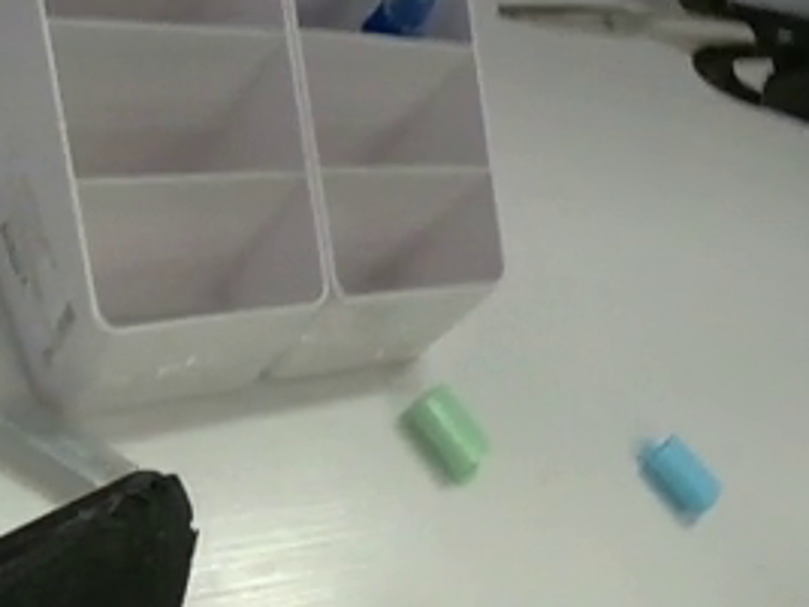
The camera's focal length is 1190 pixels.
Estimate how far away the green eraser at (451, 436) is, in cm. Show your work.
Actual span ≈ 4.0 cm
Endpoints: (421, 400), (477, 467)
Apparent span = √((477 − 421)² + (467 − 400)²) = 87 px
Depth = focal length × actual span ÷ apparent span = 1190 × 4.0 ÷ 87 = 54.7 cm
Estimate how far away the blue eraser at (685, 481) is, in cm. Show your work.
Actual span ≈ 4.5 cm
Endpoints: (648, 444), (710, 506)
Apparent span = √((710 − 648)² + (506 − 444)²) = 88 px
Depth = focal length × actual span ÷ apparent span = 1190 × 4.5 ÷ 88 = 60.9 cm
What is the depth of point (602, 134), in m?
0.748
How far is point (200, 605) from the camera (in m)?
0.443
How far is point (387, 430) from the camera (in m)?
0.535
